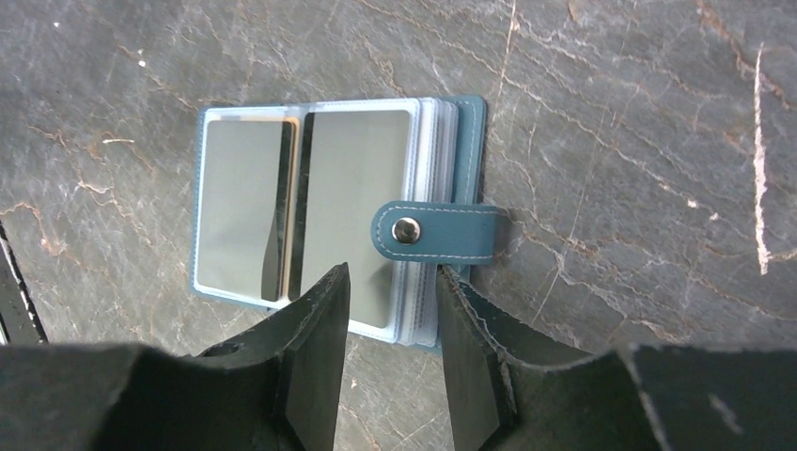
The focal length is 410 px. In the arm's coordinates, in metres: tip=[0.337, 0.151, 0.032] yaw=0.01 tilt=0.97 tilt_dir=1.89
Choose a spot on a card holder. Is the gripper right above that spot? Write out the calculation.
Card holder: pixel (305, 164)
Going straight down, the gripper lands at: (402, 270)
Gap right in the image ≈ -0.048 m
Gap up in the image ≈ 0.045 m
Image right, in the arm's axes = (cos(yaw), sin(yaw)) = (cos(0.01), sin(0.01)) = (1.000, 0.010)
Image up, in the arm's axes = (-sin(yaw), cos(yaw)) = (-0.010, 1.000)
Move = gap right × image right + gap up × image up = -0.048 × (1.000, 0.010) + 0.045 × (-0.010, 1.000) = (-0.048, 0.045) m
New position = tip + move = (0.337, 0.151) + (-0.048, 0.045) = (0.289, 0.196) m
Distance to move = √((-0.048)² + 0.045²) = 0.066 m
Lined up (within 0.02 m)? 0.066 ≥ 0.02, so no
